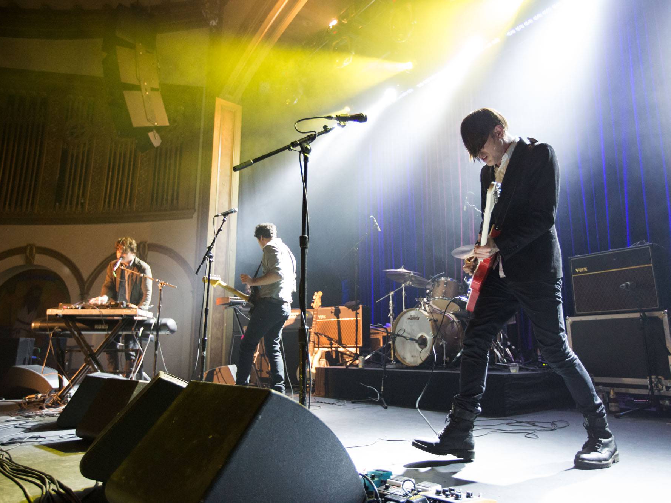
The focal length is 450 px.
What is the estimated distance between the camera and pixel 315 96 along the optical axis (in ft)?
28.2

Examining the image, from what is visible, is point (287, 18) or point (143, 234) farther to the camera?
point (143, 234)

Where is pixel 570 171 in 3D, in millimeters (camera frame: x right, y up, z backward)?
(3131, 1072, -5876)

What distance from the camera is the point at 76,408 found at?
2961 mm

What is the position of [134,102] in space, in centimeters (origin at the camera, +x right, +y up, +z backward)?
(-321, 239, -719)

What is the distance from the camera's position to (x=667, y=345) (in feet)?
11.9

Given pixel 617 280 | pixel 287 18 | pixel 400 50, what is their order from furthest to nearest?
pixel 400 50 → pixel 287 18 → pixel 617 280

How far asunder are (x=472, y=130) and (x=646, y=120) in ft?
13.7

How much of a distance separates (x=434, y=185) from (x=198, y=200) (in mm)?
4220

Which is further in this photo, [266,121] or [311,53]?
[266,121]

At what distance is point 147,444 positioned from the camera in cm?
125

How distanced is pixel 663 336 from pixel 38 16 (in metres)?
10.4

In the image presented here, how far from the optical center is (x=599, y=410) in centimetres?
201

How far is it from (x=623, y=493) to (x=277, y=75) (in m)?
7.59

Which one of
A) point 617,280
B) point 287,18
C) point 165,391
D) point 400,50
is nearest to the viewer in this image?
point 165,391

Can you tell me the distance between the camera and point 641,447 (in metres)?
2.41

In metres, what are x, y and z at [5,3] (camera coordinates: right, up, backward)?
(-5.83, 4.39, -8.00)

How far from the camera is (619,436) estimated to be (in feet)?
8.97

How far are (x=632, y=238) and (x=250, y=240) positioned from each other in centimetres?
604

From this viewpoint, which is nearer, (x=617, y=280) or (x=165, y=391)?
(x=165, y=391)

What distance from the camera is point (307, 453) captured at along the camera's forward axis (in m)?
1.15

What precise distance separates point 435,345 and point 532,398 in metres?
1.11

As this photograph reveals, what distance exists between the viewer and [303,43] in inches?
296
